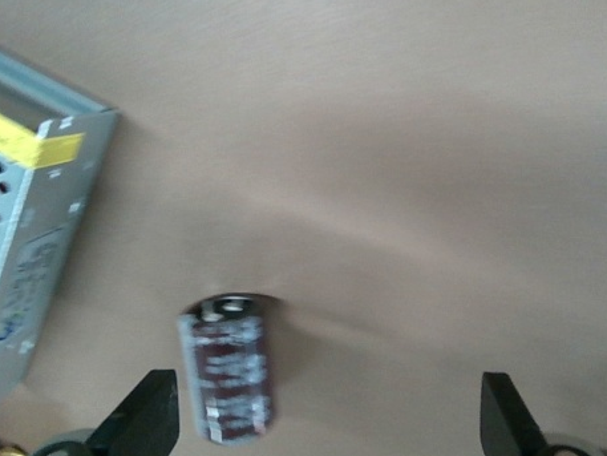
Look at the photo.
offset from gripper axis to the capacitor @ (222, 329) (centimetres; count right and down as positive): (-3.7, -1.9)
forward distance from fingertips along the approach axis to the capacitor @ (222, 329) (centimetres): 1.2
